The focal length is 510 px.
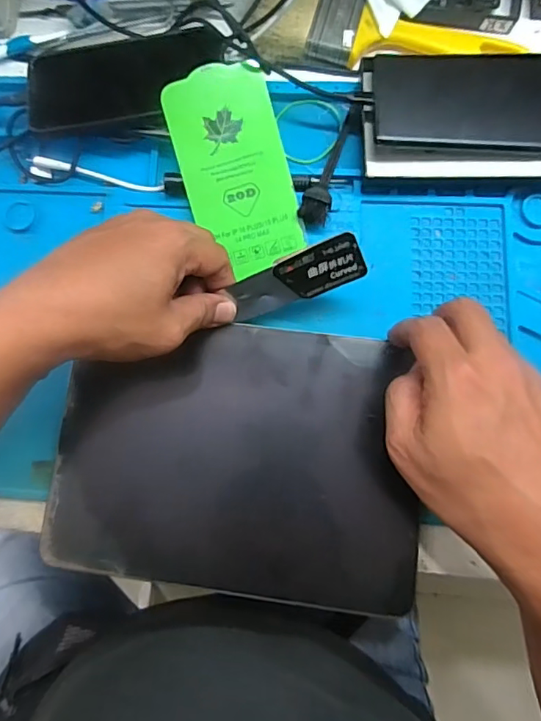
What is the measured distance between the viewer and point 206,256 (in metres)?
0.312

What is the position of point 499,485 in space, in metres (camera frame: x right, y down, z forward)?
(0.109, 0.059, 0.256)

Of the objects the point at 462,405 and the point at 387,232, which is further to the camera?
the point at 387,232

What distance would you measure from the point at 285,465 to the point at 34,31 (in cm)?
40.4

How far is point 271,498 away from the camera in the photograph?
1.135 feet

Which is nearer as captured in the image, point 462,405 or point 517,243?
point 462,405

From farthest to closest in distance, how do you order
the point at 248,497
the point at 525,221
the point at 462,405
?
the point at 525,221 → the point at 248,497 → the point at 462,405

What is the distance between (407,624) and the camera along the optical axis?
517 millimetres

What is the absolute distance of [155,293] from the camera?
0.917ft

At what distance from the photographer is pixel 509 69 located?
38.4 centimetres

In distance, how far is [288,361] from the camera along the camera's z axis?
356mm

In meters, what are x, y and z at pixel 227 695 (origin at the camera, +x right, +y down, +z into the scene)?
(-0.026, 0.196, 0.308)

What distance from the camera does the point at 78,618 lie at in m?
0.500

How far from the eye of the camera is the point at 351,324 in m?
0.368

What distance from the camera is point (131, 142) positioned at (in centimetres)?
37.9

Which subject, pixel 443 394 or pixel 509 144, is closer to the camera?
pixel 443 394

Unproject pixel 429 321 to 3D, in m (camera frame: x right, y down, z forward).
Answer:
(0.092, -0.023, 0.304)

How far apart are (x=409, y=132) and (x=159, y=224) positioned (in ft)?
0.628

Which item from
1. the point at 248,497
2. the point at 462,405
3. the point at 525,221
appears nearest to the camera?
the point at 462,405

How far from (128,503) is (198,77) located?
301 millimetres

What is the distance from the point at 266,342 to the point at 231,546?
0.449ft

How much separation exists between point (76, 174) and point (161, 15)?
0.152m

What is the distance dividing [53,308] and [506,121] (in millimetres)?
337
